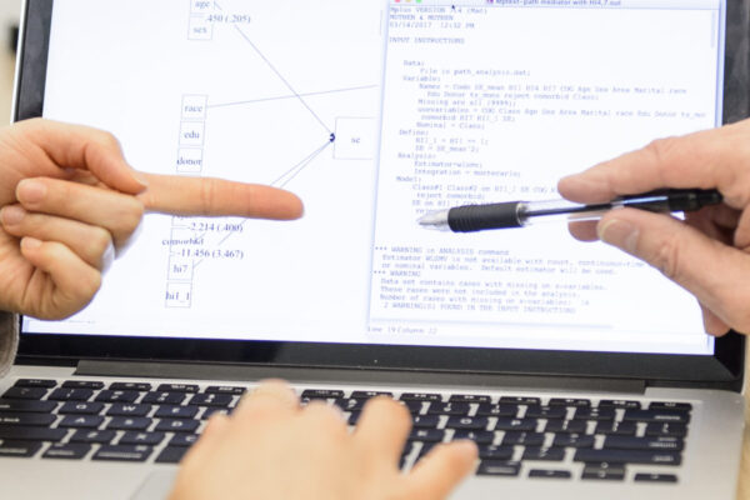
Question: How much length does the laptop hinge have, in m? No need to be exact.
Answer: 0.26

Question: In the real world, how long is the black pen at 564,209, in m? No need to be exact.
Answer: 0.12

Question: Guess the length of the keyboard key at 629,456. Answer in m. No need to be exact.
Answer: 0.04

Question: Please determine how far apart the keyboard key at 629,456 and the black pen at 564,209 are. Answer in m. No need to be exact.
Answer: 0.10

